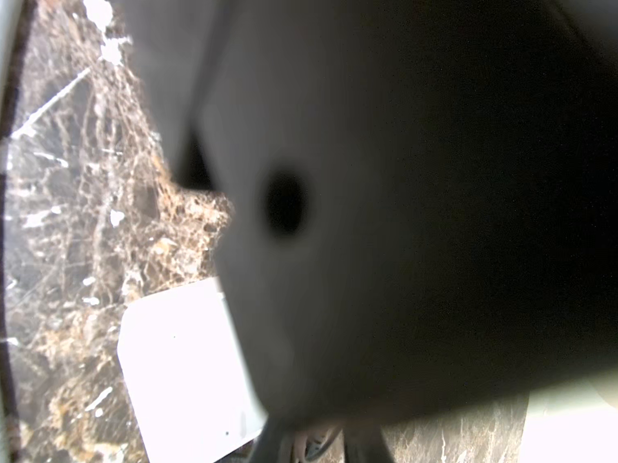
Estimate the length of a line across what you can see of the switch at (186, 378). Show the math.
Actual size ~ 7.3 cm
Endpoints: (156, 293), (215, 461)
Size in the image = sqrt((215 - 156)**2 + (461 - 293)**2) = 178 px
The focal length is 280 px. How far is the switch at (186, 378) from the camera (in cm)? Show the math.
Depth = focal length * actual size / size in the image = 280 * 7.3 / 178 = 11.5 cm
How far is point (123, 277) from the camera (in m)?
0.110
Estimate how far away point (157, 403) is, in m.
0.103
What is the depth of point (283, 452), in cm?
6.6
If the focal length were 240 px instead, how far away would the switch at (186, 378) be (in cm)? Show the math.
Depth = focal length * actual size / size in the image = 240 * 7.3 / 178 = 9.8 cm
